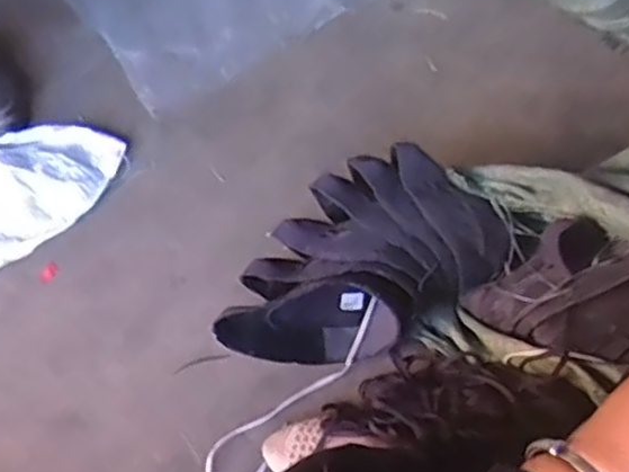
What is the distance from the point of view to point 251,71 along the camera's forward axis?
1330mm

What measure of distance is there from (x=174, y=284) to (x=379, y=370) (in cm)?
33.8

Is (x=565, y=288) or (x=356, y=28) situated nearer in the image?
(x=565, y=288)

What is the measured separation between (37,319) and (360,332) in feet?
1.502

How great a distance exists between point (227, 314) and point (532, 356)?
37.3 cm

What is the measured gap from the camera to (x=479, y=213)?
93.9 cm

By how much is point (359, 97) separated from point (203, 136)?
0.294 metres

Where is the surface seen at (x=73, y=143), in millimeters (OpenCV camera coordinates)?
(-403, -155, 1246)

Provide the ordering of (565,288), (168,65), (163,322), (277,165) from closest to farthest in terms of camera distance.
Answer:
1. (565,288)
2. (163,322)
3. (277,165)
4. (168,65)

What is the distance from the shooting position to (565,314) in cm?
82.9

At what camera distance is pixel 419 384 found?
90.9 cm

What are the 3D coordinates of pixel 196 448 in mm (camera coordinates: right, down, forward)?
(-148, 267, 912)

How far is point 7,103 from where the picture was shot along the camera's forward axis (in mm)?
1303

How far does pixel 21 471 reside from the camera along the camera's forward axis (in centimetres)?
91.2

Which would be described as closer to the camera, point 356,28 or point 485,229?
point 485,229

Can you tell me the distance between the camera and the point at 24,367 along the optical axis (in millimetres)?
998

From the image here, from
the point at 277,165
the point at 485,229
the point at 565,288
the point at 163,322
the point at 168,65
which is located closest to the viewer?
the point at 565,288

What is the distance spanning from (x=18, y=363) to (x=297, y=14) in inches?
33.43

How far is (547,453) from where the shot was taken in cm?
35.5

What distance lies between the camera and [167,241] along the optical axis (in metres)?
1.136

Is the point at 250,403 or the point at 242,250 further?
the point at 242,250

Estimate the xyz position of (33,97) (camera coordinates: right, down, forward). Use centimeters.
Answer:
(-49.6, -24.4, 131.7)

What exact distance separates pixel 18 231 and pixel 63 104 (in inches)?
10.92
